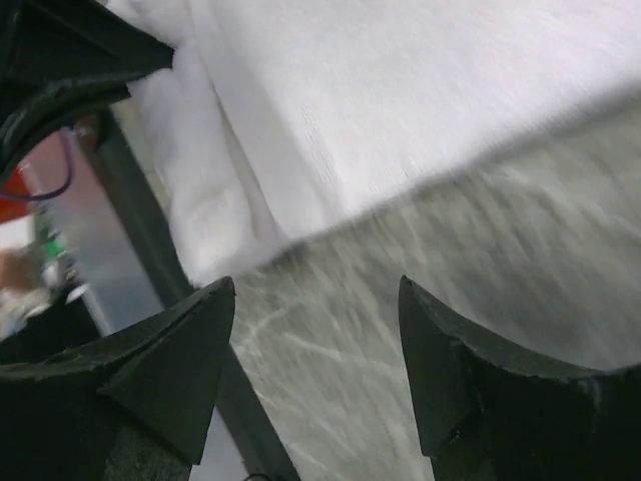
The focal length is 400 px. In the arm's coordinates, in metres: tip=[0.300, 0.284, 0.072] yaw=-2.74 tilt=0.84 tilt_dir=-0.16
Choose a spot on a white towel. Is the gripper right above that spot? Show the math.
White towel: pixel (357, 104)
Spot straight below the gripper: (408, 234)
Error right in the image ≈ -0.033 m
Error up in the image ≈ 0.058 m
Image right, in the arm's axes = (cos(yaw), sin(yaw)) = (cos(-2.74), sin(-2.74)) = (-0.920, -0.391)
Image up, in the arm's axes = (-sin(yaw), cos(yaw)) = (0.391, -0.920)
Move = error right × image right + error up × image up = -0.033 × (-0.920, -0.391) + 0.058 × (0.391, -0.920) = (0.053, -0.040) m
Goal = tip + move = (0.300, 0.284) + (0.053, -0.040) = (0.353, 0.244) m
Distance to move = √(0.053² + (-0.040)²) = 0.066 m
Lined up (within 0.02 m)? 0.066 ≥ 0.02, so no
